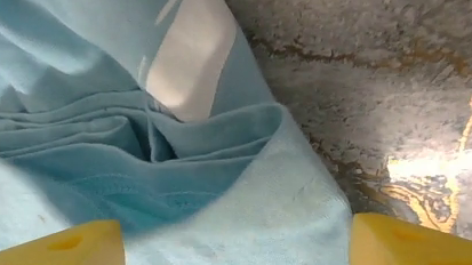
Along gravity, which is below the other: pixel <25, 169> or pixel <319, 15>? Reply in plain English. The one that's lower is pixel <319, 15>.
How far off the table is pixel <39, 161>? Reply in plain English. Relative to the table, the height of pixel <39, 161> is 2 cm.
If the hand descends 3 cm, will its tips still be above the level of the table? Yes
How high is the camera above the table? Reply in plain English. The camera is 10 cm above the table.
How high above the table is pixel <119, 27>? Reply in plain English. Measured up from the table, pixel <119, 27> is at 2 cm.
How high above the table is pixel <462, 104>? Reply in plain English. Measured up from the table, pixel <462, 104> is at 0 cm.
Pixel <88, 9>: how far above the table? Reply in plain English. Relative to the table, the height of pixel <88, 9> is 2 cm.
